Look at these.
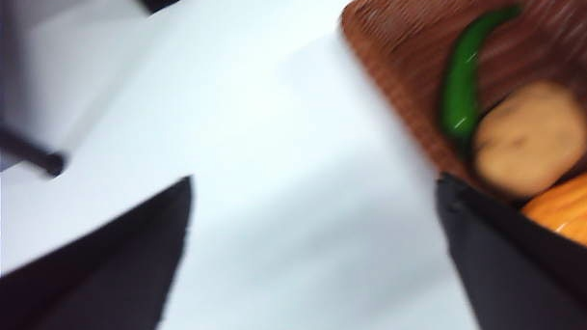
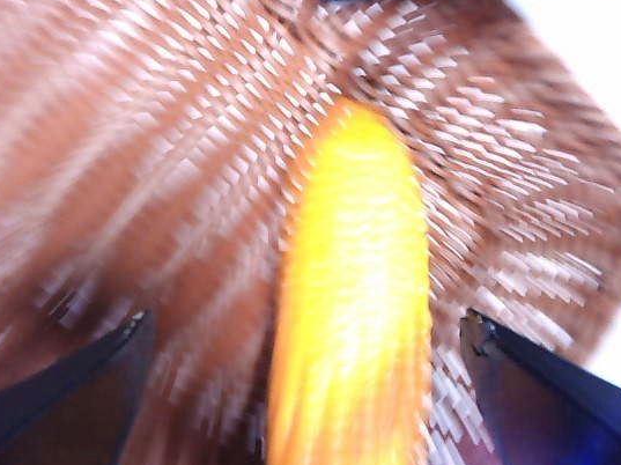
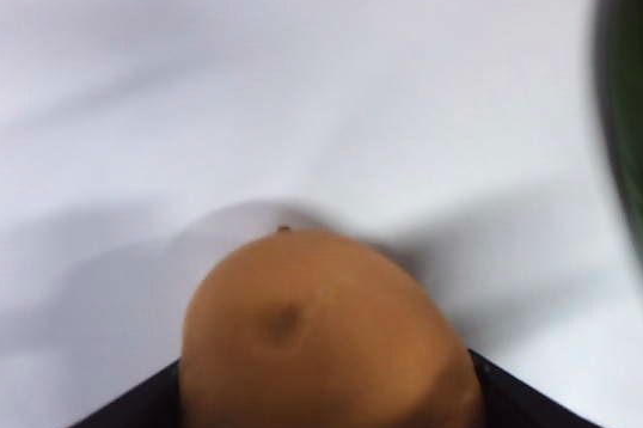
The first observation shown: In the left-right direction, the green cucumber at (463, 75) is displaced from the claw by 12 centimeters to the right.
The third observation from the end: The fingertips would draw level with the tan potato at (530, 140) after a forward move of 15 centimeters.
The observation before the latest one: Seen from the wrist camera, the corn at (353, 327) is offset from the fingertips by 1 centimeter to the right.
